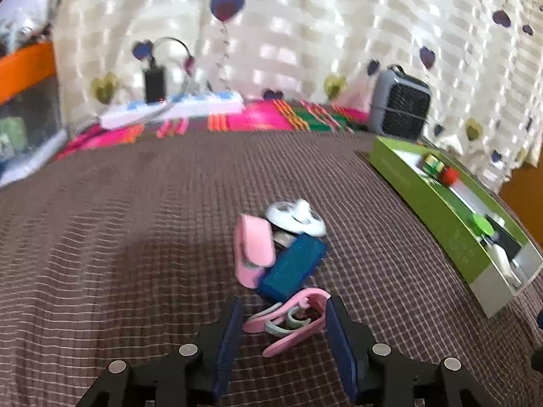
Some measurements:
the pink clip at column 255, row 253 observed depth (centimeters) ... 13.6
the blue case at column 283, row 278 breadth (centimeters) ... 2.1
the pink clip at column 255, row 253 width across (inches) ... 1.0
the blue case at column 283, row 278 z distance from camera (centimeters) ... 13.7
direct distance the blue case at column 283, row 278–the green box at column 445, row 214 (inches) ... 6.5
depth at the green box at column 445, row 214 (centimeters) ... 18.9
